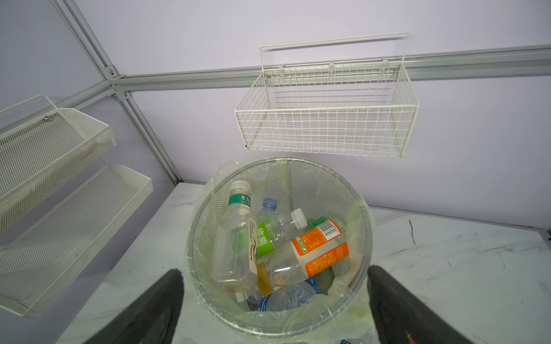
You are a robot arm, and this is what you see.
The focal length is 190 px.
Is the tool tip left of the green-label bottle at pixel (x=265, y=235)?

no

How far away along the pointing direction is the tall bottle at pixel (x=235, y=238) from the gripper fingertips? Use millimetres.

Measured along the approach axis, the fingertips are short of the tall bottle at pixel (x=235, y=238) by 150 millimetres.

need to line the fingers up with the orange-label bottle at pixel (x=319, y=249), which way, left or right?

To line up with the orange-label bottle at pixel (x=319, y=249), the gripper must shift right.

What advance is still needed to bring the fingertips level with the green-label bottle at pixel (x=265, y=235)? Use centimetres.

The gripper's remaining advance to be level with the green-label bottle at pixel (x=265, y=235) is 18.5 centimetres.

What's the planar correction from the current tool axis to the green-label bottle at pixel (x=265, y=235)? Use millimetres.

To center the green-label bottle at pixel (x=265, y=235) on the tool axis, the gripper moves 13 millimetres left and 157 millimetres down.

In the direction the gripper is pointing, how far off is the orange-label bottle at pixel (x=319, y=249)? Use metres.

The remaining forward travel before the fingers are even with the orange-label bottle at pixel (x=319, y=249) is 0.149 metres.

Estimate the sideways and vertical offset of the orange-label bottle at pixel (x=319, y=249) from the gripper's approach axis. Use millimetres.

The alignment correction needed for the orange-label bottle at pixel (x=319, y=249) in the end effector's frame is 70 millimetres right and 147 millimetres down.

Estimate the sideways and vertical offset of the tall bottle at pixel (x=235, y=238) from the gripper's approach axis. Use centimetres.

The sideways and vertical offset from the gripper's axis to the tall bottle at pixel (x=235, y=238) is 5.7 centimetres left and 12.8 centimetres down.

